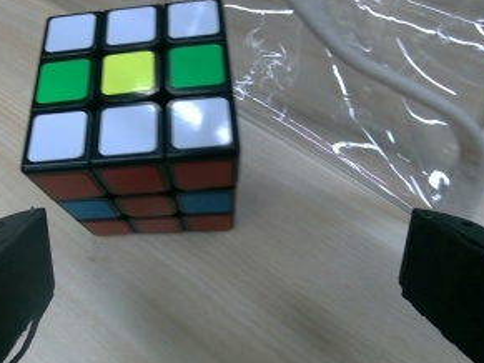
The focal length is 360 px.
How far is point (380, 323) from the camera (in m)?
0.12
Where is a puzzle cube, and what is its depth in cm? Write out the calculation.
Pixel: (132, 120)
Endpoints: (28, 122), (234, 114)
Span in the image = √((234 − 28)² + (122 − 114)²) = 206 px
Actual span ≈ 5.5 cm
Distance = focal length × actual span ÷ span in the image = 360 × 5.5 ÷ 206 = 9.6 cm
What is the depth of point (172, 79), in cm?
9.8
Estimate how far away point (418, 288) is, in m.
0.08
